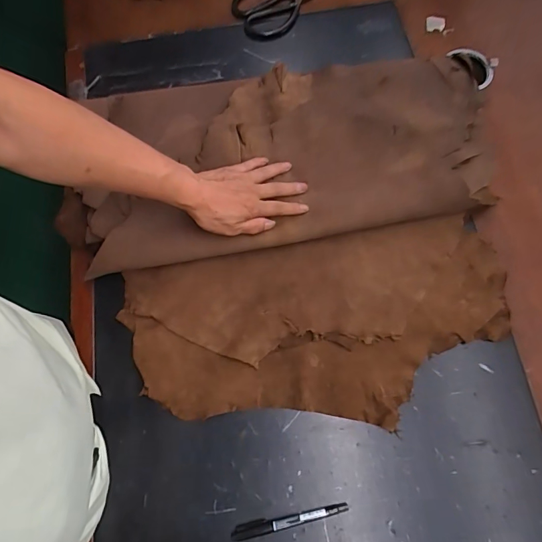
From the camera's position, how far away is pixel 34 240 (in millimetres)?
583

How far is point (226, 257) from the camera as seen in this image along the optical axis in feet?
1.860

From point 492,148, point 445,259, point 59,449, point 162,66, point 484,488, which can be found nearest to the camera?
point 59,449

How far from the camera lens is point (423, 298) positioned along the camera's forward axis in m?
0.559

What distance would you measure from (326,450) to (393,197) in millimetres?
360

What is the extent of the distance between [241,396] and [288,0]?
0.728 metres

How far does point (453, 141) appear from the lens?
2.033ft

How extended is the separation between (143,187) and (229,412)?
29.9cm

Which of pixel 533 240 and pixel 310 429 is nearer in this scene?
pixel 310 429

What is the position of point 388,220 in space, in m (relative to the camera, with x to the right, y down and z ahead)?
(0.172, -0.074, 0.582)

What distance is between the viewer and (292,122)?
0.609m

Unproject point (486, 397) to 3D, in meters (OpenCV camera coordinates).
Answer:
(0.288, 0.168, 0.531)

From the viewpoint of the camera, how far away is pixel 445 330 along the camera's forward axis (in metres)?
0.550

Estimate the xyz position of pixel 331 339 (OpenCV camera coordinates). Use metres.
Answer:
(0.082, 0.093, 0.540)

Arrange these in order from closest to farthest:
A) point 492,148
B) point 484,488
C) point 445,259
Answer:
point 484,488 → point 445,259 → point 492,148

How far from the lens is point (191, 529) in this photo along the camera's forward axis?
0.478 m

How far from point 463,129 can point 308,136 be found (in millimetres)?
255

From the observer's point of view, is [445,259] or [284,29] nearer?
[445,259]

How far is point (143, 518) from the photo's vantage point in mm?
482

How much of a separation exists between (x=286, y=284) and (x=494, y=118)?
474mm

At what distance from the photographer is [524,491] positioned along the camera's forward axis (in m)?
0.494

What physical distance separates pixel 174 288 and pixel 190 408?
162 millimetres
